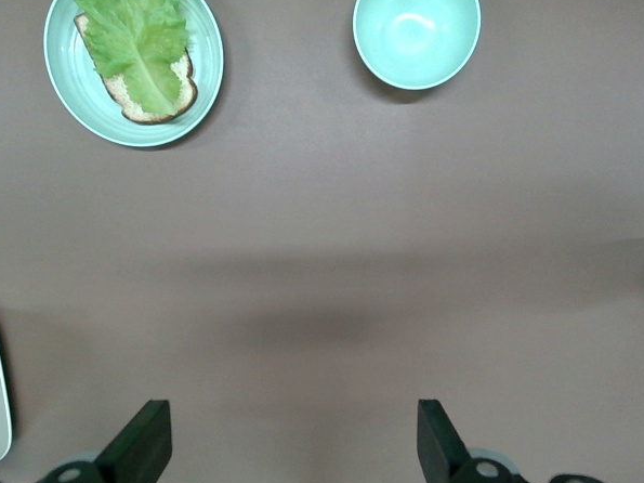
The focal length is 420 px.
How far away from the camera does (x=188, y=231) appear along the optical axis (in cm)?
53.3

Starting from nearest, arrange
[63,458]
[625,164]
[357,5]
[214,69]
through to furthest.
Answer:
[357,5] → [214,69] → [625,164] → [63,458]

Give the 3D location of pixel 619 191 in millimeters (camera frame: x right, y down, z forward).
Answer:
(381, -64, 534)

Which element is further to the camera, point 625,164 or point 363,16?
point 625,164

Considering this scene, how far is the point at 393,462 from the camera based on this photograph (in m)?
0.596

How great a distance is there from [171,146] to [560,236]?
507 millimetres

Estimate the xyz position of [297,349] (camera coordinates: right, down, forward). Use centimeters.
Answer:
(-3.4, 14.5, 56.3)

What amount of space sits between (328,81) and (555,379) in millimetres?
505

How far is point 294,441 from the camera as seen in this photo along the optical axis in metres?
0.588

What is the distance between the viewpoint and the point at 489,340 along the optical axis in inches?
22.28

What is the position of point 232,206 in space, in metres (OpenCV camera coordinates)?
(-0.113, -0.044, 0.528)

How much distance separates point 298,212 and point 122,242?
228 mm

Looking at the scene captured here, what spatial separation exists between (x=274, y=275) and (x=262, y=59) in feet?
0.867

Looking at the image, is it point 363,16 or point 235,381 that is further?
point 235,381

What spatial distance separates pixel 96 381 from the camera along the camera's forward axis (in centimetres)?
56.7

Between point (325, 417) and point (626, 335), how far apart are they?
43.0 centimetres

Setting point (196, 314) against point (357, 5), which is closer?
point (357, 5)

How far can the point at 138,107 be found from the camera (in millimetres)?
483

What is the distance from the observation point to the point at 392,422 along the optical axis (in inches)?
23.03

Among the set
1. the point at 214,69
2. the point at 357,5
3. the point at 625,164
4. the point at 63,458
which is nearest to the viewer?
the point at 357,5

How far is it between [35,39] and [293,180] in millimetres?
341

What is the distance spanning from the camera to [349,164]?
20.56 inches

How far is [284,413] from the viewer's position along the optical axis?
58.0 centimetres
